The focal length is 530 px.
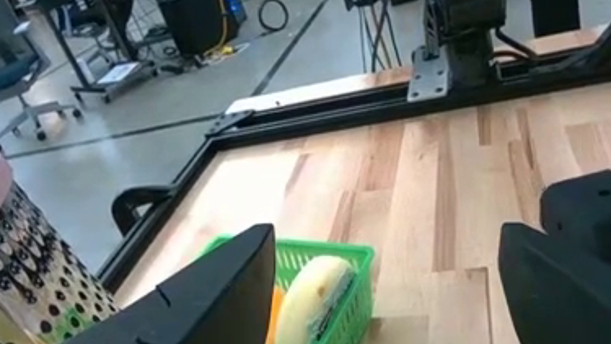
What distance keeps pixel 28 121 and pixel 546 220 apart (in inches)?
189.94

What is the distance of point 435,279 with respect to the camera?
1.342 ft

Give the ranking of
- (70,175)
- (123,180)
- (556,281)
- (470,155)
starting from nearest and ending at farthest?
(556,281) → (470,155) → (123,180) → (70,175)

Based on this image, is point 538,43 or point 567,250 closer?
point 567,250

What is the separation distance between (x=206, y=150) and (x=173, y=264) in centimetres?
22.2

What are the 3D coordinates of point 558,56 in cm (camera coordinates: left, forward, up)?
(-30.9, 61.9, 14.1)

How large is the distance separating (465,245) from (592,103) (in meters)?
0.25

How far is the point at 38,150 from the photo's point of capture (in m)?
3.80

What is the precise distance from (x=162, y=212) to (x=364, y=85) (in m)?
0.34

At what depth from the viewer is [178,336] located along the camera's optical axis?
63mm

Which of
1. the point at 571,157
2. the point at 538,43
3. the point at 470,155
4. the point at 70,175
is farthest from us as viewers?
the point at 70,175

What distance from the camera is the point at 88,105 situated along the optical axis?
14.314ft

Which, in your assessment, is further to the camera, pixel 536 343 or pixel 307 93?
pixel 307 93

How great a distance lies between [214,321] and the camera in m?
0.07

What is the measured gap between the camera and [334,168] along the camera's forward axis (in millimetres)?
607

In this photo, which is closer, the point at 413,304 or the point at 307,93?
the point at 413,304

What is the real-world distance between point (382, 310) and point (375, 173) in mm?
197

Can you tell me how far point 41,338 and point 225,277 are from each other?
265 mm

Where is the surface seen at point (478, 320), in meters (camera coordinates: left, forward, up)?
(-0.121, 0.364, -0.103)

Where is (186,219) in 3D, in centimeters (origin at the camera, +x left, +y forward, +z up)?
(13.4, 61.7, -5.3)

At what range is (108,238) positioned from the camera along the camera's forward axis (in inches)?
95.86

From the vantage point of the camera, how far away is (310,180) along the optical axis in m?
0.60

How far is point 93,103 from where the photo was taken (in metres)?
4.36
